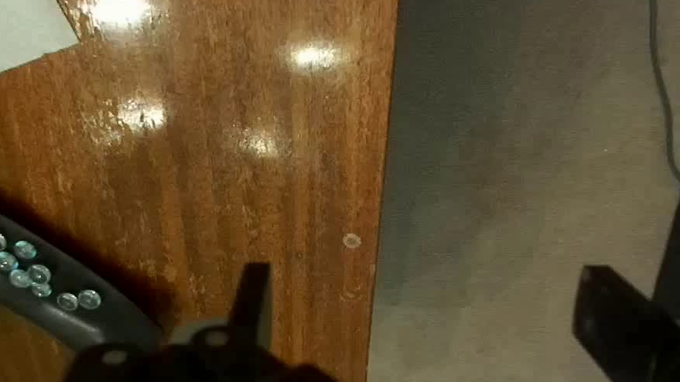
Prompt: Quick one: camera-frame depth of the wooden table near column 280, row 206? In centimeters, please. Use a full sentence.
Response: Seen from the camera, the wooden table near column 280, row 206 lies at a depth of 47.2 cm.

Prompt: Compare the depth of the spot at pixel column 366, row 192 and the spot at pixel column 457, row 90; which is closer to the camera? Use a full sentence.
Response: Of the spot at pixel column 366, row 192 and the spot at pixel column 457, row 90, the shallower in depth is the spot at pixel column 366, row 192.

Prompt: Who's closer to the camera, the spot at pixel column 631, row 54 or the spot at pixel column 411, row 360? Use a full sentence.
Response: Out of the spot at pixel column 631, row 54 and the spot at pixel column 411, row 360, closest to the camera is the spot at pixel column 631, row 54.

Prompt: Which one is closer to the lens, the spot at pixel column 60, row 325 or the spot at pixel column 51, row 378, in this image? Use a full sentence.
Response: Looking at the spot at pixel column 60, row 325 and the spot at pixel column 51, row 378, what sits nearer the lens is the spot at pixel column 60, row 325.

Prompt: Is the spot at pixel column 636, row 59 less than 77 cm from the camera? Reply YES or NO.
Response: NO.

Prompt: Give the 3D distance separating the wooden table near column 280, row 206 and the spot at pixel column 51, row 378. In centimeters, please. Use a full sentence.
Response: Taking depth into account, the wooden table near column 280, row 206 and the spot at pixel column 51, row 378 are 35.3 cm apart.

